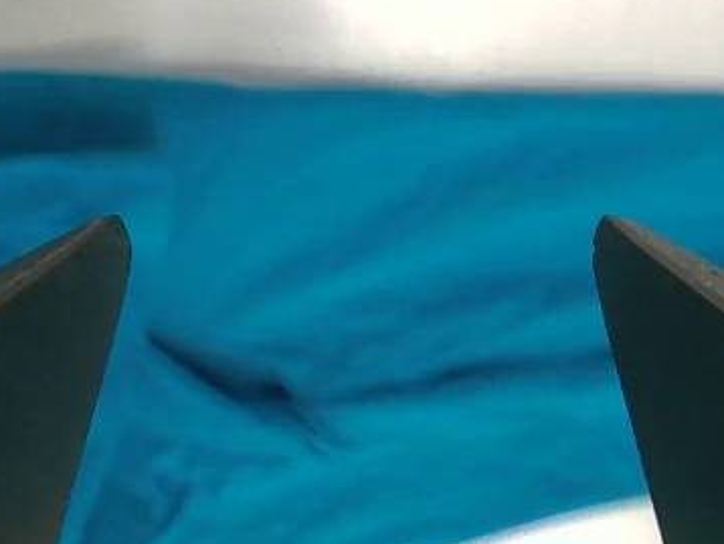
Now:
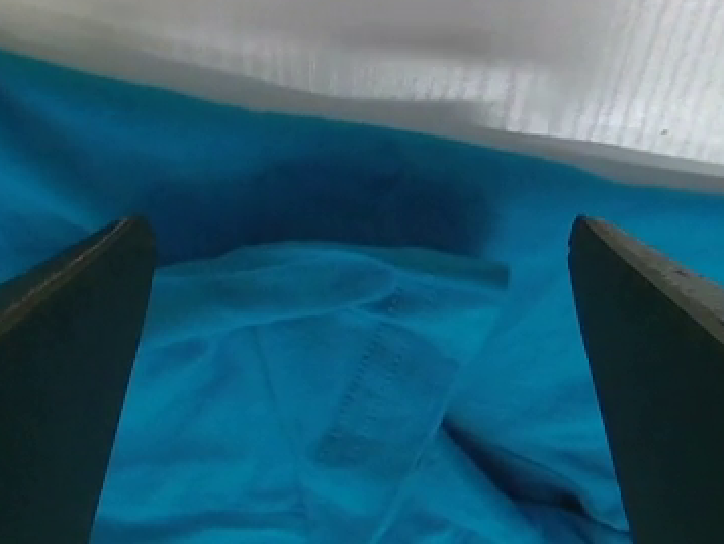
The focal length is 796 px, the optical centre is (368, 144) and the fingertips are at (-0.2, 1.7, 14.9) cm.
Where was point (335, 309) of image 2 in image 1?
[27, 228]
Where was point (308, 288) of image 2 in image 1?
out of view
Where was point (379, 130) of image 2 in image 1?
[46, 75]
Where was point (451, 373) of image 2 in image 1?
[146, 285]
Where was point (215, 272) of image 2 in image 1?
out of view
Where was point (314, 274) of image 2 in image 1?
[2, 199]
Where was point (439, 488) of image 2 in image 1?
[162, 407]
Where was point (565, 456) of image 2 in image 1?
[263, 347]
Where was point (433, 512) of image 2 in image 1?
[160, 432]
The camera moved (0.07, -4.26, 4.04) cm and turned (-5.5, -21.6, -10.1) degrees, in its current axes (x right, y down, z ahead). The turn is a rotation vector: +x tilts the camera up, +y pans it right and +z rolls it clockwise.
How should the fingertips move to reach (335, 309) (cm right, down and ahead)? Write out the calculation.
Match in image 1: (27, 228)
Lens distortion: small
With the camera's turn undone = (27, 228) rotated by (5.5, 21.6, 10.1) degrees = (343, 116)
Parallax in y = 116 − 309 = -193 px
Pixels from centre = 116 − 144 = -28 px
Depth = (focal length × move down − pixels from centre × move ahead) ÷ parallax = (796 × (-4.26) − (-28) × 4.04) ÷ (-193) = (-3390.96 − (-113.12)) ÷ (-193) = -3277.84 ÷ (-193) = 17.0 cm
Right of the camera = (x − centre x) × depth ÷ focal length = (335 − 368) × 17.0 ÷ 796 = -0.7 cm
Down from the camera = (y − centre y) × depth ÷ focal length = (309 − 144) × 17.0 ÷ 796 = 3.5 cm
From the fingertips = (right, down, depth) − fingertips = (-0.7, 3.5, 17.0) − (-0.2, 1.7, 14.9) = (-0.5, 1.8, 2.1) cm
Between the fingers? no
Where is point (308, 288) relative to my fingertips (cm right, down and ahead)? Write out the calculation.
Match in image 1: out of view, so can't triangulate
Depth by eye ≈ 17.4 cm
Right of the camera = (x − centre x) × depth ÷ focal length = (308 − 368) × 17.4 ÷ 796 = -1.3 cm
Down from the camera = (y − centre y) × depth ÷ focal length = (288 − 144) × 17.4 ÷ 796 = 3.1 cm
From the fingertips = (right, down, depth) − fingertips = (-1.3, 3.1, 17.4) − (-0.2, 1.7, 14.9) = (-1.1, 1.4, 2.5) cm
Between the fingers? no
